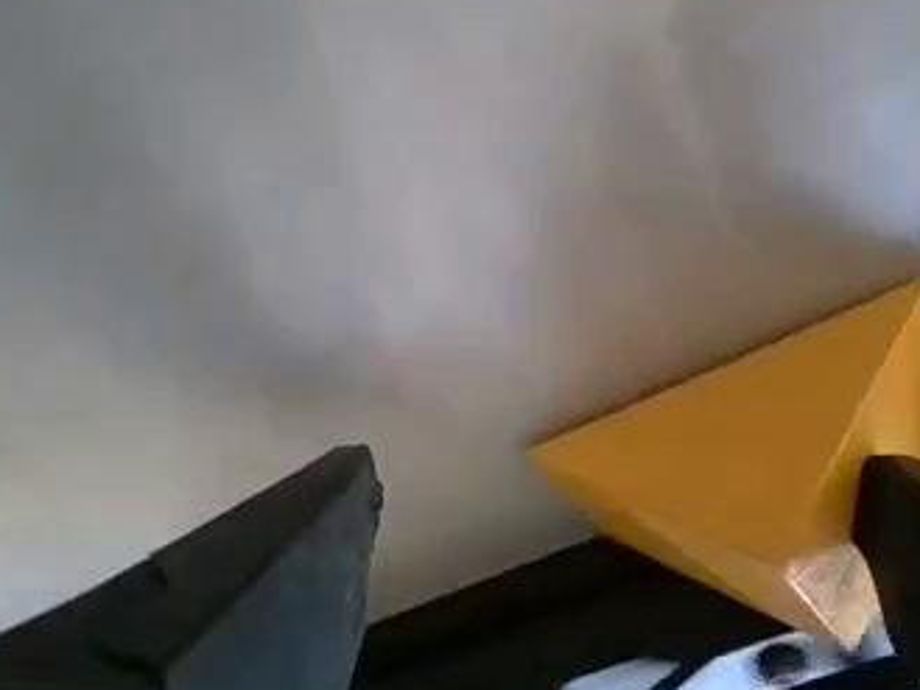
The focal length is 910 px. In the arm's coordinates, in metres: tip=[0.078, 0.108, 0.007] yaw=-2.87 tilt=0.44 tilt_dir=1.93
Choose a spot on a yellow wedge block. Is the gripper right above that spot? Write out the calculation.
Yellow wedge block: pixel (787, 459)
Going straight down, the gripper lands at: (619, 370)
Offset right in the picture ≈ 0.018 m
Offset up in the picture ≈ 0.002 m
Picture right, in the arm's axes = (cos(yaw), sin(yaw)) = (cos(-2.87), sin(-2.87)) = (-0.963, -0.268)
Picture up, in the arm's axes = (-sin(yaw), cos(yaw)) = (0.268, -0.963)
Move = offset right * picture right + offset up * picture up = 0.018 * (-0.963, -0.268) + 0.002 * (0.268, -0.963) = (-0.017, -0.007) m
Target = tip + move = (0.078, 0.108) + (-0.017, -0.007) = (0.061, 0.101) m
Distance to move = sqrt((-0.017)^2 + (-0.007)^2) = 0.018 m
Lined up (within 0.02 m)? 0.018 < 0.02, so yes
